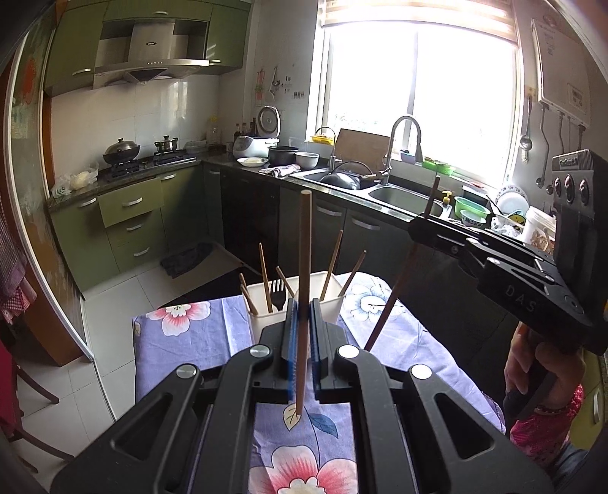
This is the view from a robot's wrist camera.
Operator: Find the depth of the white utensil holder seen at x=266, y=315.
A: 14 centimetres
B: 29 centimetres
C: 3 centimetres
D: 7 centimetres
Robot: B
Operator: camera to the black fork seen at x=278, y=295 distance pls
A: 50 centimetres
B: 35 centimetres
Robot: B
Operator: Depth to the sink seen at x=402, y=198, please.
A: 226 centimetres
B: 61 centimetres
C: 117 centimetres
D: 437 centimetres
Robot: C
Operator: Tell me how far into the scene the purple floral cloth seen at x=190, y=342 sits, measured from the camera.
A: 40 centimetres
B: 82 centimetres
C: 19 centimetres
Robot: A
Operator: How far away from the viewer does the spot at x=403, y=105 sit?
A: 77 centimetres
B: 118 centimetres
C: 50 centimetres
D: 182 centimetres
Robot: B
